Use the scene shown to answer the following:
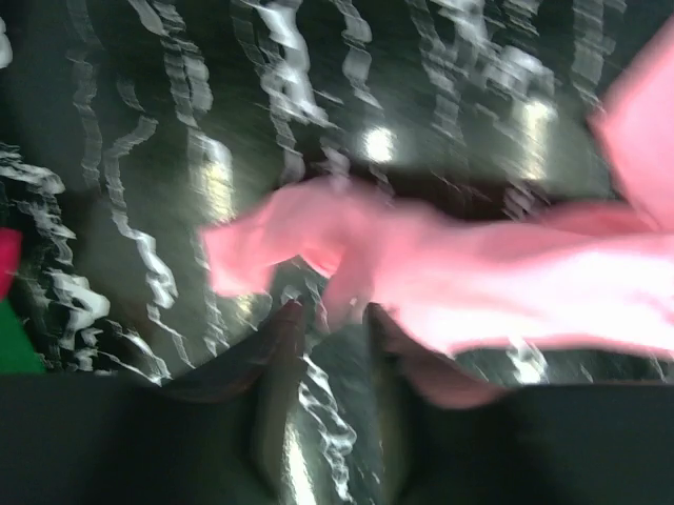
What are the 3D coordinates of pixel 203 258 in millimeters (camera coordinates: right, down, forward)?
(-85, 1, 259)

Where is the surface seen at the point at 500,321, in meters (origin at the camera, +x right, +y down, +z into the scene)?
(0.106, 0.043, 0.268)

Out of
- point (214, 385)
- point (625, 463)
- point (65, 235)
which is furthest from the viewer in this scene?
point (65, 235)

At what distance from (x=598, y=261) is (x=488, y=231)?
0.211ft

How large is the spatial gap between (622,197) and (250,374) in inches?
11.17

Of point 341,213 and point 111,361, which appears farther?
point 111,361

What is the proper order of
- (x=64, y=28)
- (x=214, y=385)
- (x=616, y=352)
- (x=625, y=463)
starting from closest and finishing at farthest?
(x=625, y=463) < (x=214, y=385) < (x=64, y=28) < (x=616, y=352)

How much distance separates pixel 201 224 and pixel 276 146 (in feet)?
0.217

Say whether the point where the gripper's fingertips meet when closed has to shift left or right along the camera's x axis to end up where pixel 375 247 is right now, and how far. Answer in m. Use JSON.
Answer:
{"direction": "right", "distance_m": 0.023}

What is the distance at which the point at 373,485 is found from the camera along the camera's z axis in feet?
1.144

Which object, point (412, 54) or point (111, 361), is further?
point (111, 361)

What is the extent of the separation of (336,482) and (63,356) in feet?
0.761

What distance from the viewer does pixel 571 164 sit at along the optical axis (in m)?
0.256

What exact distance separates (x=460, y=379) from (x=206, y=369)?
0.162 ft

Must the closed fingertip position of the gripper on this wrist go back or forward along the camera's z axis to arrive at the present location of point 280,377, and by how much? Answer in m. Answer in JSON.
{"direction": "back", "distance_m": 0.065}

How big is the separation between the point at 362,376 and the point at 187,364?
0.411 feet

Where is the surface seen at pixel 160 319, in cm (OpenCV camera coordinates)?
(-11.9, 4.2, 27.2)

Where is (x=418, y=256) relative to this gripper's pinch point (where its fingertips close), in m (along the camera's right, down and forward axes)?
(0.049, -0.019, 0.093)

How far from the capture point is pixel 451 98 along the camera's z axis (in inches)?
9.25

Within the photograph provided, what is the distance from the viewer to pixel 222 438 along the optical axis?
0.051 meters

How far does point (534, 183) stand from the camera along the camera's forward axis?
0.258 metres

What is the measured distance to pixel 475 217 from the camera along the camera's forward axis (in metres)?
0.264

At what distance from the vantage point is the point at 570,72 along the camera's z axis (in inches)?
9.25

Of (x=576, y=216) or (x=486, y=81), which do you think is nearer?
(x=486, y=81)

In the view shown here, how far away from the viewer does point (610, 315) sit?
257 millimetres

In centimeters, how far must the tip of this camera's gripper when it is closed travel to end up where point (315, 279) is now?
12.1

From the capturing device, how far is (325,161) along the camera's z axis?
243 mm
